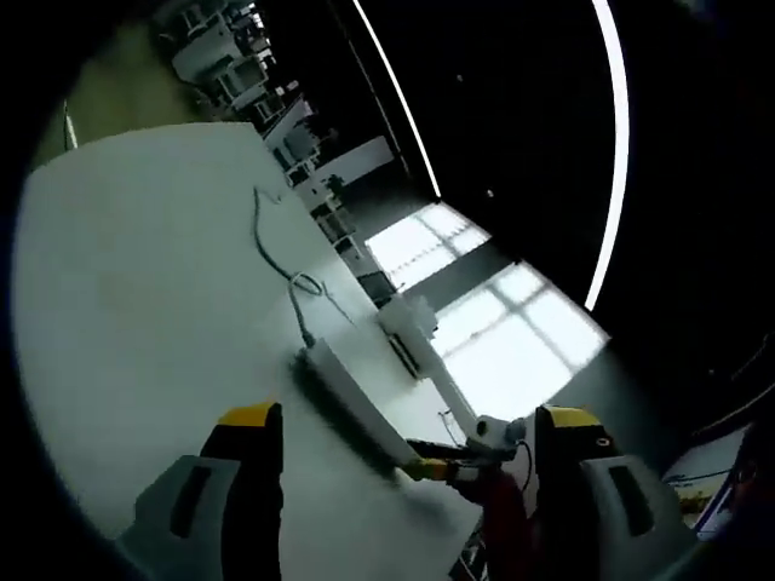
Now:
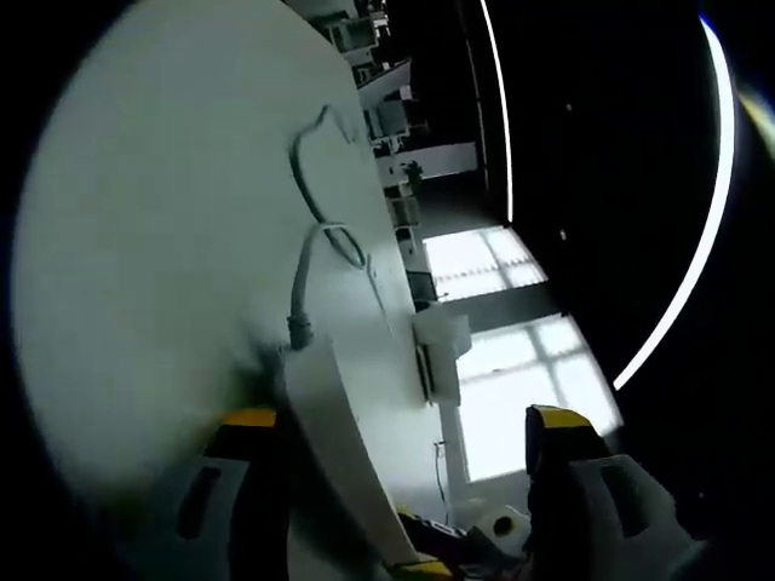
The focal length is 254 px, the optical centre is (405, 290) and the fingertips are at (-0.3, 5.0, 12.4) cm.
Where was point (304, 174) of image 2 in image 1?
[266, 250]
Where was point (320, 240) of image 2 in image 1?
[294, 289]
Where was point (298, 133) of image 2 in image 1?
[253, 223]
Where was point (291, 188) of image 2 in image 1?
[261, 264]
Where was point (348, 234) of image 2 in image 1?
[305, 275]
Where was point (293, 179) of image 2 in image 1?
[262, 259]
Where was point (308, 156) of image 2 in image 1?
[264, 235]
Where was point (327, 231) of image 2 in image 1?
[295, 282]
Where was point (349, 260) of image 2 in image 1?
[311, 293]
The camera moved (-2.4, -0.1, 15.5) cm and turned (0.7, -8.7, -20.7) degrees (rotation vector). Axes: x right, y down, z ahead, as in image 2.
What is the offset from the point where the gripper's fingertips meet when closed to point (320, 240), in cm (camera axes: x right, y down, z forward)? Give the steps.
In image 1: (294, 289)
Lens distortion: too large to triangulate
Depth by eye ~ 23.1 cm
Right of the camera ~ -8.2 cm
Down from the camera ~ -4.8 cm
From the fingertips = (right, down, depth) - fingertips = (-8.2, -4.8, 23.1) - (-0.3, 5.0, 12.4) = (-7.9, -9.8, 10.7) cm
Would closing now pinch that exact spot? no
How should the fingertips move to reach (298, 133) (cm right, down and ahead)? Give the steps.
In image 1: (253, 223)
Lens distortion: too large to triangulate
Depth by eye ~ 19.9 cm
Right of the camera ~ -10.5 cm
Down from the camera ~ -15.4 cm
From the fingertips = (right, down, depth) - fingertips = (-10.5, -15.4, 19.9) - (-0.3, 5.0, 12.4) = (-10.2, -20.4, 7.5) cm
Would closing now pinch that exact spot? no
